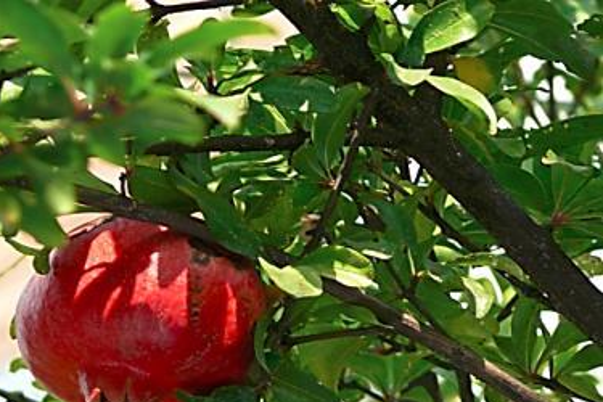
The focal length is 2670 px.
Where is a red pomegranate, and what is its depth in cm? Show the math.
Location: (139, 322)
Endpoints: (20, 338), (261, 309)
Size in pixels = √((261 − 20)² + (338 − 309)²) = 243 px
Physical size ≈ 8.5 cm
Distance = focal length × physical size / size in pixels = 2670 × 8.5 / 243 = 93.4 cm
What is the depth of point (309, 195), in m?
0.972
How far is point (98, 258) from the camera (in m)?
0.941
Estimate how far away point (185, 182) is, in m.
0.923
